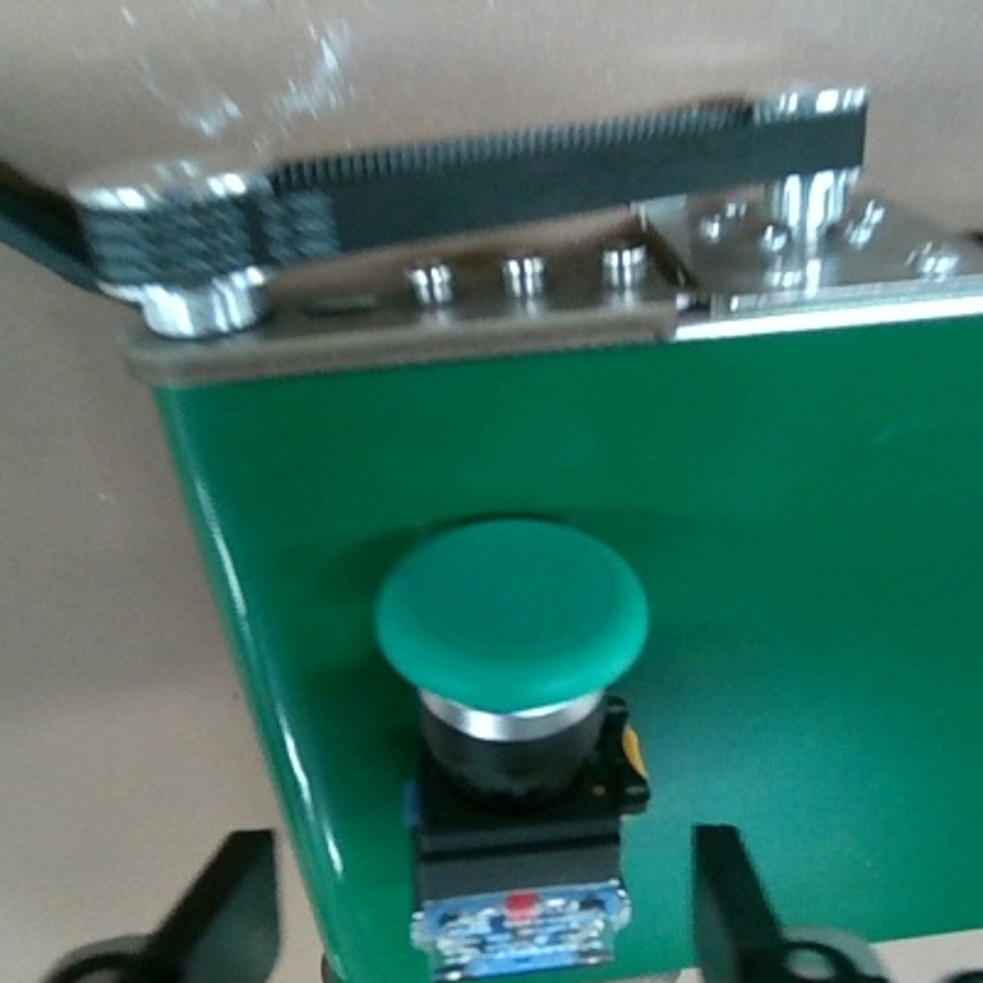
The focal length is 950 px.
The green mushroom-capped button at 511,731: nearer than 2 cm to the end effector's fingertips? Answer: no
